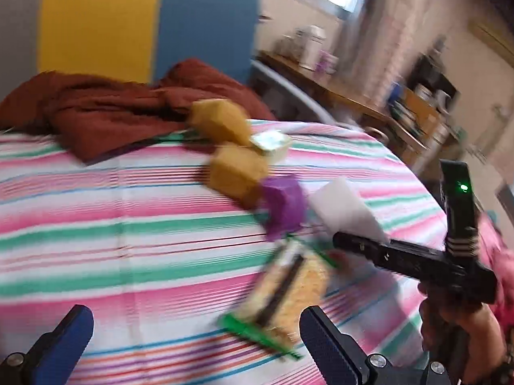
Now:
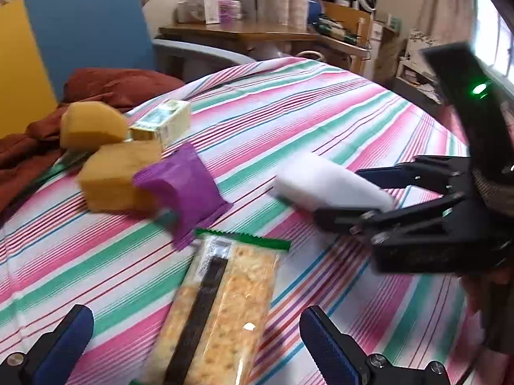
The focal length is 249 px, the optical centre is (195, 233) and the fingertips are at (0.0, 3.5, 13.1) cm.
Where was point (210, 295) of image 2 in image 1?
[292, 275]
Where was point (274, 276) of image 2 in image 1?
[330, 279]
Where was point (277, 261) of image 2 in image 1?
[332, 272]
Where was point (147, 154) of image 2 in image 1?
[263, 166]
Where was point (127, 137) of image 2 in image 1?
[248, 145]
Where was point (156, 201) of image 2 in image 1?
[261, 202]
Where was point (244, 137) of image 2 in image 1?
[321, 185]
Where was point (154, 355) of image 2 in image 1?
[250, 300]
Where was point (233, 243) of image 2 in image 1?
[311, 250]
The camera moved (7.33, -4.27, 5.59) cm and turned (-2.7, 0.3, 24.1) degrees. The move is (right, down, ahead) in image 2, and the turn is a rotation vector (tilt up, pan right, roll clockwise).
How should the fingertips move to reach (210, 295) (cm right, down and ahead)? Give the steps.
Same point in image 1: (292, 275)
Lens distortion: too large to triangulate
Estimated depth: about 12.8 cm
Right of the camera = (x - centre x) * depth / focal length = (210 - 195) * 12.8 / 249 = 0.8 cm
Down from the camera = (y - centre y) * depth / focal length = (295 - 233) * 12.8 / 249 = 3.2 cm
Offset = (right, down, depth) - fingertips = (0.8, 3.2, 12.8) - (0.0, 3.5, 13.1) = (0.8, -0.3, -0.3) cm
Between the fingers? yes
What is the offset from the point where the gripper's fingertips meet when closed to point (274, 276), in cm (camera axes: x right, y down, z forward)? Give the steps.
Same point in image 1: (330, 279)
Lens distortion: large, but it has little effect on this depth
Corrected for the turn = (330, 279) rotated by (2.7, -0.3, -24.1) degrees = (333, 209)
Parallax in y = 209 - 276 = -67 px
Pixels from centre = 209 - 233 = -24 px
Depth = (focal length * move down - pixels from centre * move ahead) / parallax = (249 * (-4.27) - (-24) * 5.59) / (-67) = (-1063.23 - (-134.16)) / (-67) = -929.07 / (-67) = 13.9 cm
Right of the camera: about 4.6 cm
Down from the camera: about 2.5 cm
Offset = (right, down, depth) - fingertips = (4.6, 2.5, 13.9) - (0.0, 3.5, 13.1) = (4.6, -1.0, 0.8) cm
Between the fingers? maybe
